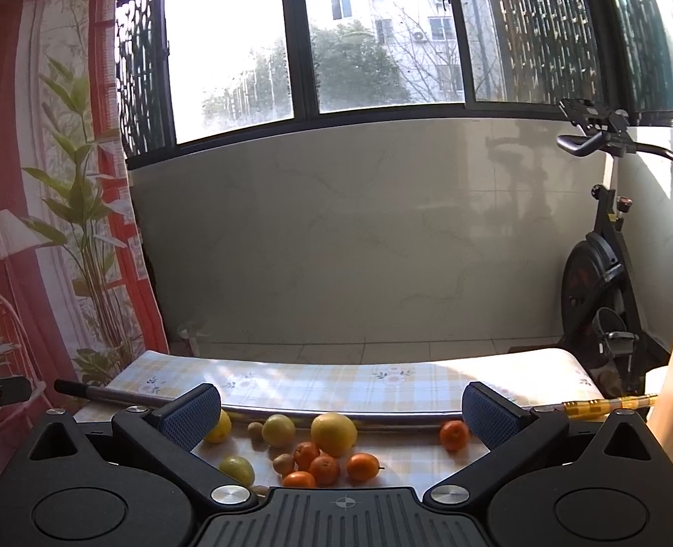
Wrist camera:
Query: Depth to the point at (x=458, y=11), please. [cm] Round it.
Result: 136 cm
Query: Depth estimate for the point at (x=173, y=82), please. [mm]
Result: 1725 mm
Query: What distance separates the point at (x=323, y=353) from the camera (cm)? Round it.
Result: 172 cm
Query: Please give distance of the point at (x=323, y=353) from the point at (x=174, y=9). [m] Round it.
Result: 2.11 m
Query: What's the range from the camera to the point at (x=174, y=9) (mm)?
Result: 1607 mm
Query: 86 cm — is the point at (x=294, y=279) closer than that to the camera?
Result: No
